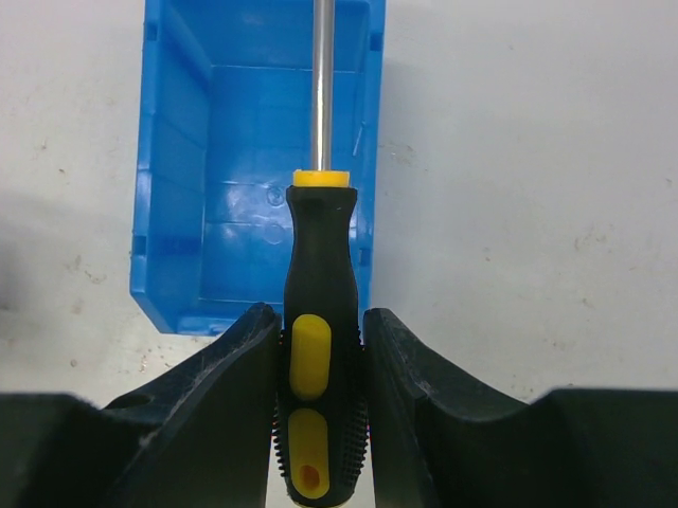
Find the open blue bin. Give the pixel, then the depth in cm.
(165,159), 30.8 cm
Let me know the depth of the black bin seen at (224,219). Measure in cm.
I can't find the black bin in this picture.
